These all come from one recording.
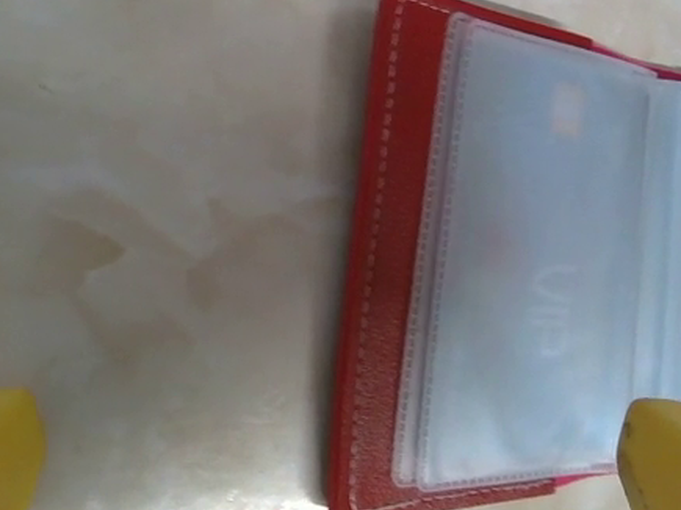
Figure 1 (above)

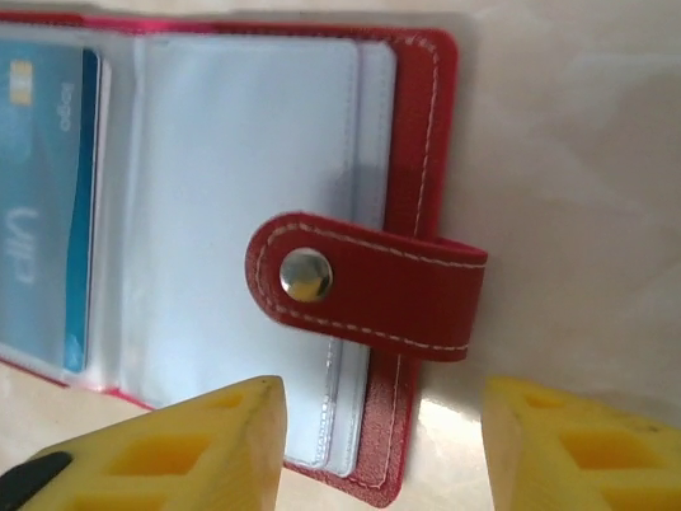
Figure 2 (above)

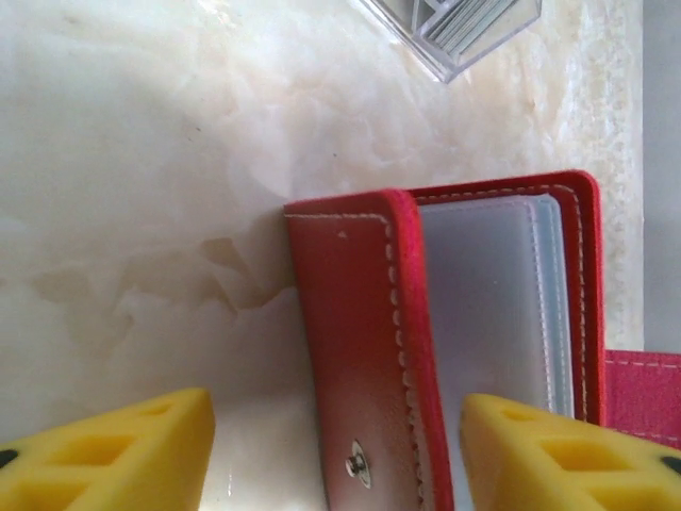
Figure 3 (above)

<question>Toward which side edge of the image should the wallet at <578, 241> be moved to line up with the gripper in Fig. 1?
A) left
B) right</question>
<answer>A</answer>
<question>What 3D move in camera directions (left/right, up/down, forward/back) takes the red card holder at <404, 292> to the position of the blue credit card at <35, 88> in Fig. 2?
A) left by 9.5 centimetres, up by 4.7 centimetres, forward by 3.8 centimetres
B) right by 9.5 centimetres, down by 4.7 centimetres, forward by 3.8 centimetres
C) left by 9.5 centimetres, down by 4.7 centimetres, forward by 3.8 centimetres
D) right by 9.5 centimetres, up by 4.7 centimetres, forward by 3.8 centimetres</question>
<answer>A</answer>
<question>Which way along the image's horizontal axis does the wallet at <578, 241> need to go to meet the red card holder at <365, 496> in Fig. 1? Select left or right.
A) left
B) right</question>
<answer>A</answer>
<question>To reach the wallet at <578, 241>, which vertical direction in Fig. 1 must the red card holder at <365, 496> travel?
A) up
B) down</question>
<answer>A</answer>
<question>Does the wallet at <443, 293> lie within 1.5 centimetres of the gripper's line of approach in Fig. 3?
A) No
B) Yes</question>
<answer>A</answer>
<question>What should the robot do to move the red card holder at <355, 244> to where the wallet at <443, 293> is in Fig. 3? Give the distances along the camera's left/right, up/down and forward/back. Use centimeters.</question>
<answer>right by 2.0 centimetres, down by 1.1 centimetres, forward by 0.7 centimetres</answer>
